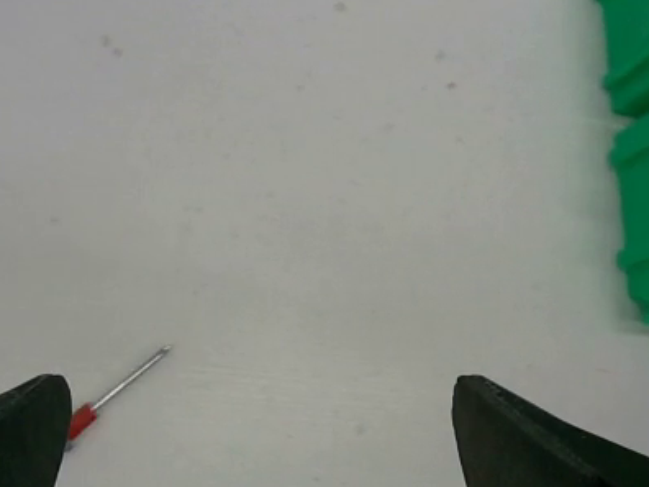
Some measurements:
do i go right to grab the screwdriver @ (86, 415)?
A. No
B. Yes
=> A
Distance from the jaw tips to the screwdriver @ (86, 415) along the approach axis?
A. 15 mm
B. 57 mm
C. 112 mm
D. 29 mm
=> C
